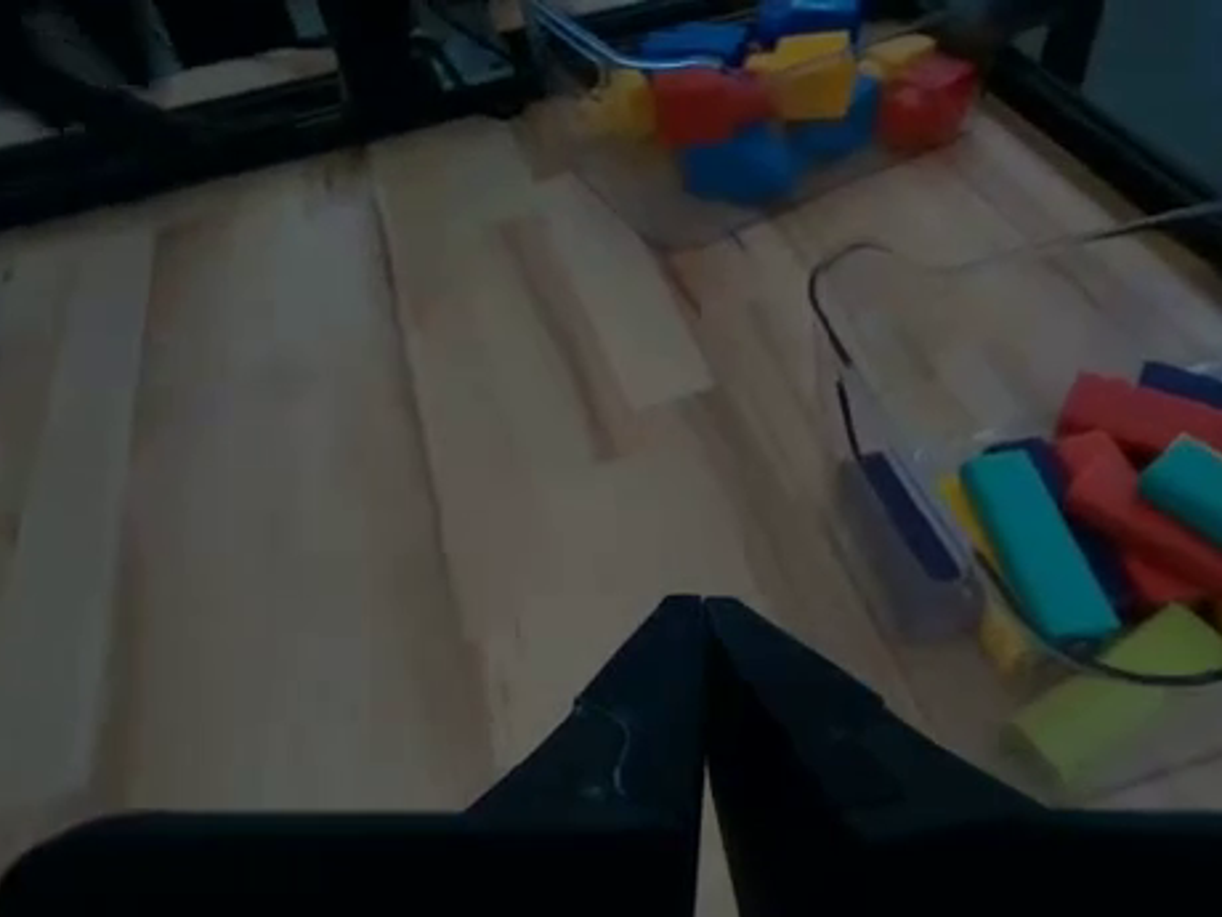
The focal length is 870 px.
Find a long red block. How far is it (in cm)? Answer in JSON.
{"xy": [1143, 415], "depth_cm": 32.9}
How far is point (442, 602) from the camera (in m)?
0.338
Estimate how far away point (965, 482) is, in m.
0.316
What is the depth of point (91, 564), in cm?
36.7
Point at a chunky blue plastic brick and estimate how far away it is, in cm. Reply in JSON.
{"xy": [824, 142], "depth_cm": 48.8}
